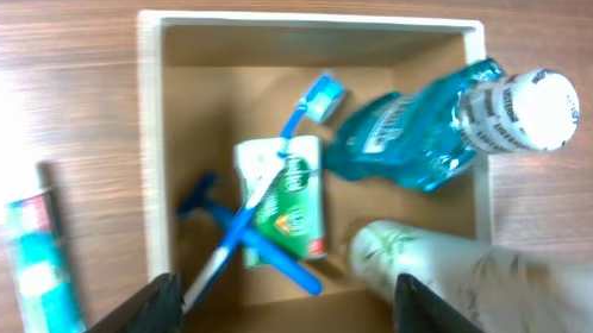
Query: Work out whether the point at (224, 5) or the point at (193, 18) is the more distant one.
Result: It would be the point at (224, 5).
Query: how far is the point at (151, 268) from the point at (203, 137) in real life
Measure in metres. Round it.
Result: Roughly 0.10 m in a straight line.
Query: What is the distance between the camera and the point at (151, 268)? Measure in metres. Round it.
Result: 0.28 m or so.
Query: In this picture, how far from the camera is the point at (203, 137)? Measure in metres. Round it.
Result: Roughly 0.28 m.
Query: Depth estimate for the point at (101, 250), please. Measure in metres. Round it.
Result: Looks like 0.27 m.
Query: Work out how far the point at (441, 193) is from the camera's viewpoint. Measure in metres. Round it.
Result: The point at (441, 193) sits about 0.27 m away.
